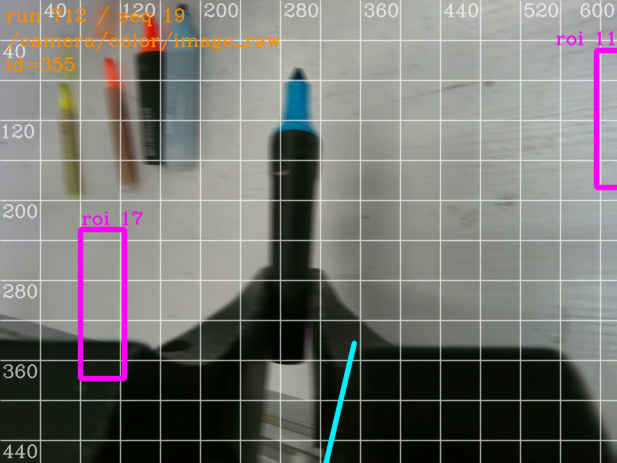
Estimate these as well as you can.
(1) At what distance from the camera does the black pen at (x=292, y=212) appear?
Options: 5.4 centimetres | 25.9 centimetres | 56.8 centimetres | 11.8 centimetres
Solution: 11.8 centimetres
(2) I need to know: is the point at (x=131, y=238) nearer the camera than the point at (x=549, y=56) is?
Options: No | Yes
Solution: No
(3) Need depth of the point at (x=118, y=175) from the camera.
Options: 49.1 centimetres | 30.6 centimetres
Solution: 30.6 centimetres
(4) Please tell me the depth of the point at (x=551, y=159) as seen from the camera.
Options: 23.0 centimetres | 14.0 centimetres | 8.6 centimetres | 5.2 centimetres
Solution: 14.0 centimetres
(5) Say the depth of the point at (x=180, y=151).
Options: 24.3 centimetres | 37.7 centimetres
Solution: 24.3 centimetres
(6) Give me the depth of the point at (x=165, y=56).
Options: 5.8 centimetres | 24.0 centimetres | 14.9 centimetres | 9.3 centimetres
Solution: 24.0 centimetres
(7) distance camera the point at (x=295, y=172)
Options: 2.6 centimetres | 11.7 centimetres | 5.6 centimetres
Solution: 11.7 centimetres
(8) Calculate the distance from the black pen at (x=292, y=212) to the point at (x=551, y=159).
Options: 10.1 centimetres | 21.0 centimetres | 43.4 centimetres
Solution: 10.1 centimetres
